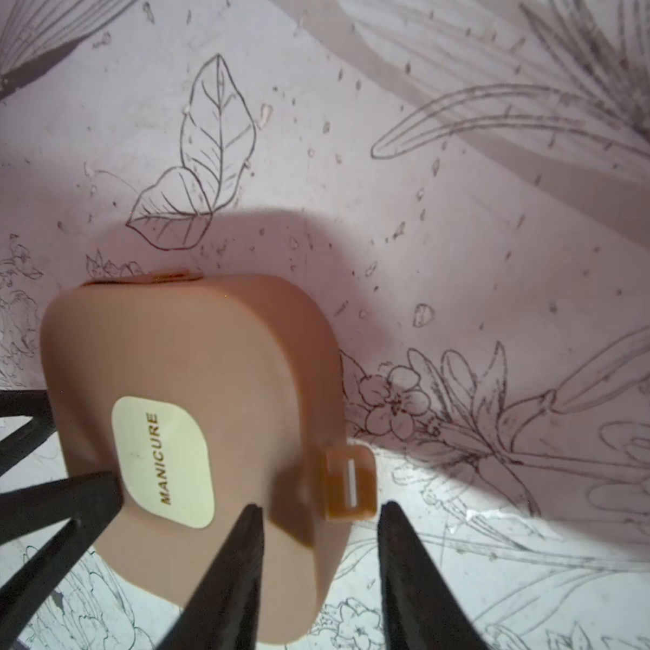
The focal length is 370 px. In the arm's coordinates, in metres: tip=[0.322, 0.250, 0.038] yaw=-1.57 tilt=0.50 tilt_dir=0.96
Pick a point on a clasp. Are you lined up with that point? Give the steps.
Clasp: pixel (349, 480)
Spot straight below the gripper: (323, 525)
Gap right in the image ≈ 0.005 m
Gap up in the image ≈ 0.011 m
Image right, in the arm's axes = (cos(yaw), sin(yaw)) = (cos(-1.57), sin(-1.57)) = (0.001, -1.000)
Image up, in the arm's axes = (-sin(yaw), cos(yaw)) = (1.000, 0.001)
Move = gap right · image right + gap up · image up = 0.005 · (0.001, -1.000) + 0.011 · (1.000, 0.001) = (0.011, -0.005) m
Goal = tip + move = (0.322, 0.250) + (0.011, -0.005) = (0.333, 0.245) m
Distance to move = √(0.011² + (-0.005)²) = 0.012 m
Lined up (within 0.02 m)? 0.012 < 0.02, so yes
